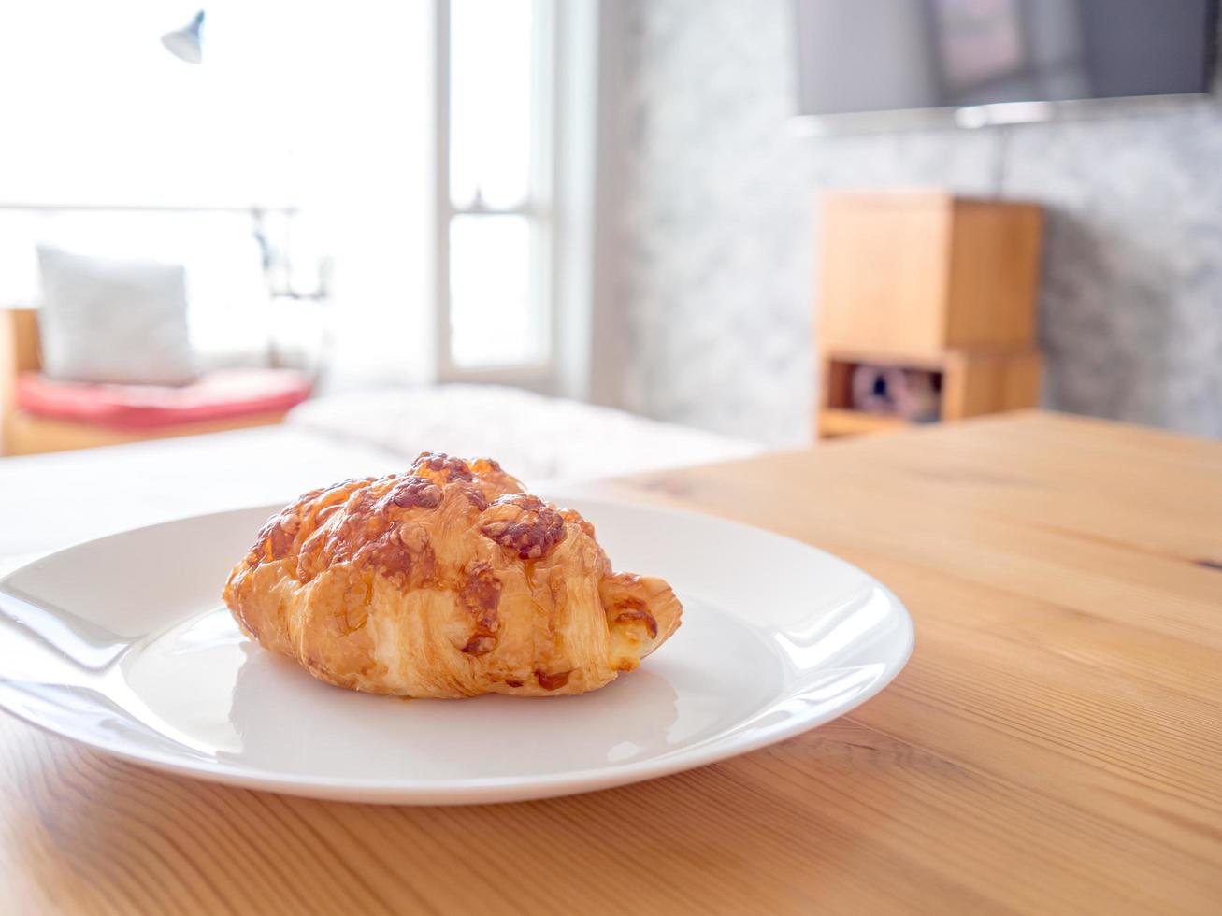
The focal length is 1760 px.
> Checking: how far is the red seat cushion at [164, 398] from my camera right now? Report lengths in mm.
4471 mm
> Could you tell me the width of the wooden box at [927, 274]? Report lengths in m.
0.389 m
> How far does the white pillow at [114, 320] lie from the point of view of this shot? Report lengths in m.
4.662 m
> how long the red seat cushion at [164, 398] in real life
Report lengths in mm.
743 mm
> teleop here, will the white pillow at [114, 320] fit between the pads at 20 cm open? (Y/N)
N
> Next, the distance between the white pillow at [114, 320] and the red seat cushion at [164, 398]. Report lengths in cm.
33.9 cm
